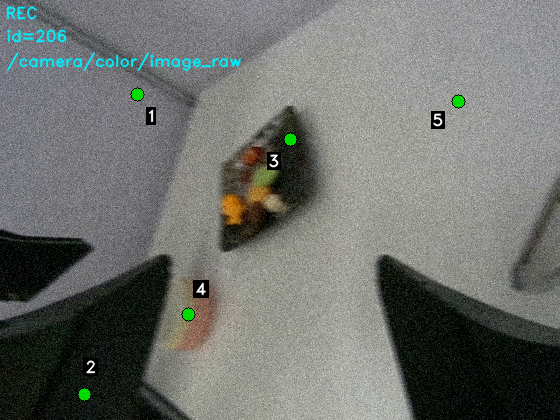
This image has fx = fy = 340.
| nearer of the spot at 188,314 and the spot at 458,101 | the spot at 458,101 |
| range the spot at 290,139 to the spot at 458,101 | 24.7 centimeters |
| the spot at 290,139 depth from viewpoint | 53.3 centimeters |
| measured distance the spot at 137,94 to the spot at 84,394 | 95.8 centimeters |
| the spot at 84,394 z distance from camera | 8.3 centimeters |
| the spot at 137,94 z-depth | 90.7 centimeters |
